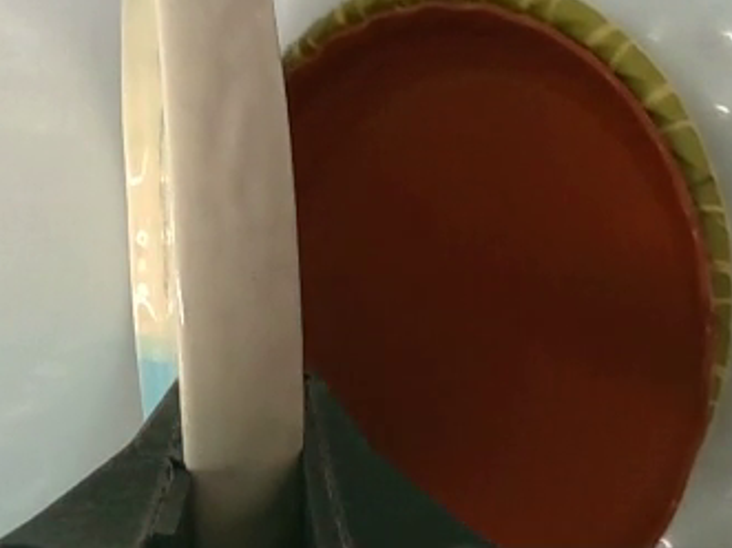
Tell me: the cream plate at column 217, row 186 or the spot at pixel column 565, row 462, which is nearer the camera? Of the cream plate at column 217, row 186 and the spot at pixel column 565, row 462, nearest the camera position is the cream plate at column 217, row 186.
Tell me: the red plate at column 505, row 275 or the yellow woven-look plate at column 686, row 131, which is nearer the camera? Of the red plate at column 505, row 275 and the yellow woven-look plate at column 686, row 131, nearest the camera position is the yellow woven-look plate.
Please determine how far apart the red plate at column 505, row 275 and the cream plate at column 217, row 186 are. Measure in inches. The estimated distance from the cream plate at column 217, row 186 to the red plate at column 505, row 275 is 5.8 inches.
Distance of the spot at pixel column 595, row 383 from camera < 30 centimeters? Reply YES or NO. YES
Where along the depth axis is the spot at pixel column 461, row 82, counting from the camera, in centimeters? The spot at pixel column 461, row 82 is at a depth of 23.9 centimeters.
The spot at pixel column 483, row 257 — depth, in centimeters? The spot at pixel column 483, row 257 lies at roughly 23.9 centimeters from the camera.
